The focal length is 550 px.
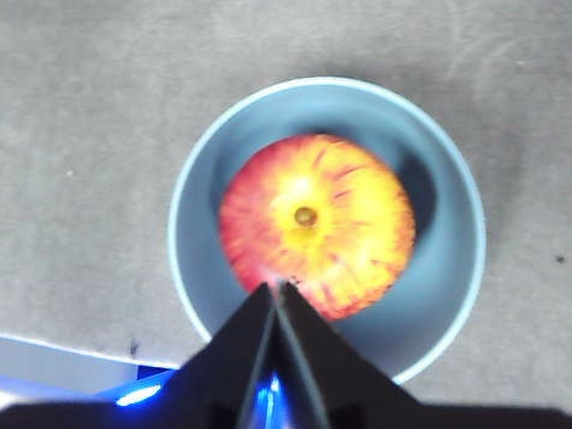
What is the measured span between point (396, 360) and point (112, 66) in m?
0.210

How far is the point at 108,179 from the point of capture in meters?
0.294

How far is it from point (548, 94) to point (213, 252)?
161mm

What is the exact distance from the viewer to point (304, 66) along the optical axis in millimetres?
267

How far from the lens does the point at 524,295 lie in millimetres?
240

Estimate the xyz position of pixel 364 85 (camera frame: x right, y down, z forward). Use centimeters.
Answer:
(2.9, -4.8, 20.2)

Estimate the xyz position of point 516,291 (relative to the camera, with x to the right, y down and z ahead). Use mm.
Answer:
(100, 33, 241)

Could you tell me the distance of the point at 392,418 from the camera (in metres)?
0.058

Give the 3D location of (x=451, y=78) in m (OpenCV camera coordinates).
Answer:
(0.075, -0.062, 0.249)

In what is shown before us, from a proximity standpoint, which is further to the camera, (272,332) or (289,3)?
(289,3)

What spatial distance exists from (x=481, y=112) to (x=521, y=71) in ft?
0.079

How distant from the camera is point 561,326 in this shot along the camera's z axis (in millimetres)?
236

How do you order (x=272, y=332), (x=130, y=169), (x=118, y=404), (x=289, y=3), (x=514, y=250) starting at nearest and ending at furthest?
(x=118, y=404)
(x=272, y=332)
(x=514, y=250)
(x=289, y=3)
(x=130, y=169)

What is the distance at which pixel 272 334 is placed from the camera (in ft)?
0.360

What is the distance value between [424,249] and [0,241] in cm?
23.4

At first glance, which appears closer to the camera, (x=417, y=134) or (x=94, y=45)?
(x=417, y=134)

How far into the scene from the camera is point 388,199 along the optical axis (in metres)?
0.196

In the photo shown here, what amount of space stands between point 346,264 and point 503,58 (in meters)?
0.124

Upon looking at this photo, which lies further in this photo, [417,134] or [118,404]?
[417,134]

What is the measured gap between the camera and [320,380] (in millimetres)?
86

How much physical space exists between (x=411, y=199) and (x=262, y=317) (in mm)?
156

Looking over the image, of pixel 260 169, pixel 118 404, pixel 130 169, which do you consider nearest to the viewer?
pixel 118 404

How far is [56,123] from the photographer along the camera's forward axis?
30.3 centimetres
